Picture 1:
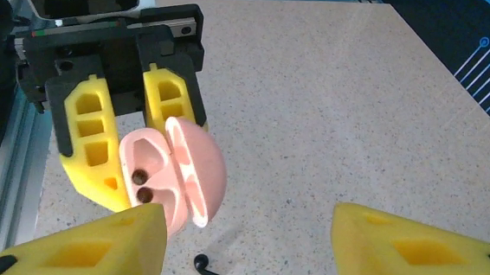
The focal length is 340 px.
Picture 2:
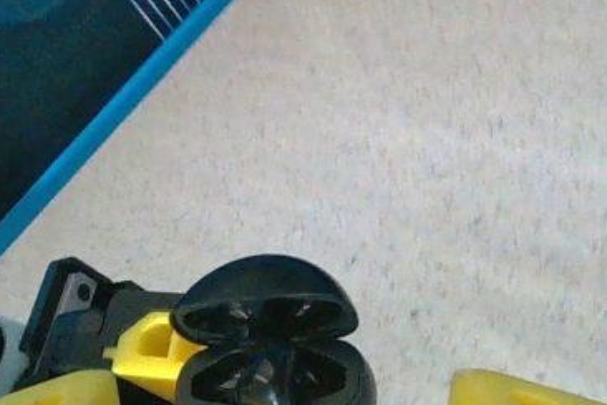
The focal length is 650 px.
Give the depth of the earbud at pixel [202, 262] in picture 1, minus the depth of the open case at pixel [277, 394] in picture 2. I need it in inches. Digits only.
8.0
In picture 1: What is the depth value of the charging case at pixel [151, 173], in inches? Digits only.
5.8
